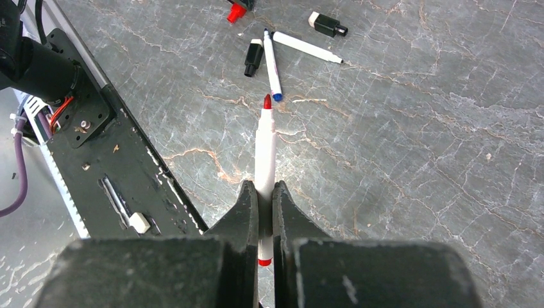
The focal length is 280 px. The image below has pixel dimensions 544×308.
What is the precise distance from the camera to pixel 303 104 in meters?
0.273

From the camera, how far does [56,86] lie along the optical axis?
13.40 inches

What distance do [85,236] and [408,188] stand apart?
0.343 m

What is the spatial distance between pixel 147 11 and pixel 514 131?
0.424 metres

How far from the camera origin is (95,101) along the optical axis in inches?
13.62

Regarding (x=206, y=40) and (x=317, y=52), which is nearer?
(x=317, y=52)

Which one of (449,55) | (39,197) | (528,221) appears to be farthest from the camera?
(39,197)

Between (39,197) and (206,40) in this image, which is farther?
(39,197)

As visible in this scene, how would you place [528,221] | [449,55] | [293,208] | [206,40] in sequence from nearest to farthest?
1. [293,208]
2. [528,221]
3. [449,55]
4. [206,40]

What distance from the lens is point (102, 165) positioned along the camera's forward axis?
32.8cm

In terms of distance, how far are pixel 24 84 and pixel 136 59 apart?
12.4 centimetres

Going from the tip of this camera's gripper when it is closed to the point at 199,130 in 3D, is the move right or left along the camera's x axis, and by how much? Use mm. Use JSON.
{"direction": "left", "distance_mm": 76}

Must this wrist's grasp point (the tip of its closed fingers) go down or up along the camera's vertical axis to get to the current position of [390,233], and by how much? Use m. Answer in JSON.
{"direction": "down", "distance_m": 0.047}

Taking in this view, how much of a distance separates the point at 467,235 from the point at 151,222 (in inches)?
11.41

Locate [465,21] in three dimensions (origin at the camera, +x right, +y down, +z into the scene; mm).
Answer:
(173, -119, 244)

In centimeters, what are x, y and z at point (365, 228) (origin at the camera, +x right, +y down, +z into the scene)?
(8.0, 6.2, 23.2)

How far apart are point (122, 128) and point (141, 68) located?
8.1cm

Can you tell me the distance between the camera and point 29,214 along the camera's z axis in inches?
13.68

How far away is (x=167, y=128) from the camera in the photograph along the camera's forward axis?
0.316 m

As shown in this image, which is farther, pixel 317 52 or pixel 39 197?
pixel 39 197

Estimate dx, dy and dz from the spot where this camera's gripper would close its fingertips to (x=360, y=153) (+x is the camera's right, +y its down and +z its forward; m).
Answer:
(0.082, -0.018, 0.097)

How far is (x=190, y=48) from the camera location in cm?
33.2

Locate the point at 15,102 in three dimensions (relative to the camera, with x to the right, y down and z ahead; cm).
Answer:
(-37.5, -7.6, 40.4)

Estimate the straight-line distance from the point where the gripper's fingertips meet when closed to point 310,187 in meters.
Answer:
0.111

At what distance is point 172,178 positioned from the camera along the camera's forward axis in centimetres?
30.3

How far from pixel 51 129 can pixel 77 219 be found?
0.130m

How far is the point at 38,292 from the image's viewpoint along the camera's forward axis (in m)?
0.316
